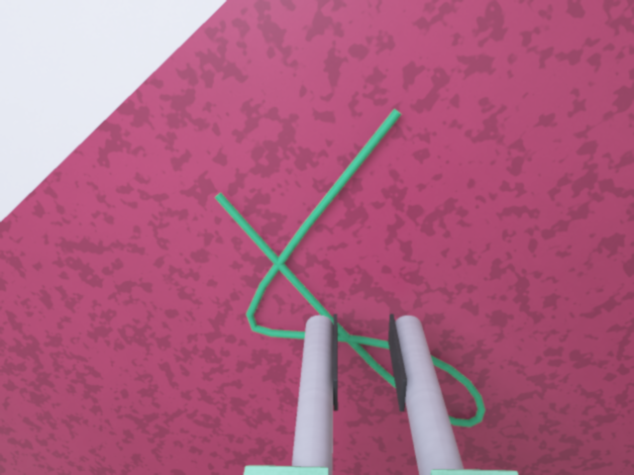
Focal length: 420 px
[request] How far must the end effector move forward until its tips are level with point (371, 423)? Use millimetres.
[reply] 15
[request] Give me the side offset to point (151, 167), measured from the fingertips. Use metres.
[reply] 0.087 to the left
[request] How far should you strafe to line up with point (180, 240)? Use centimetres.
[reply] 7.8 to the left
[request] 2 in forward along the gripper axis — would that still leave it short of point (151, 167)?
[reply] No.
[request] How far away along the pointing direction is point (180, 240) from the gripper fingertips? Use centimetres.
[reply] 2.5
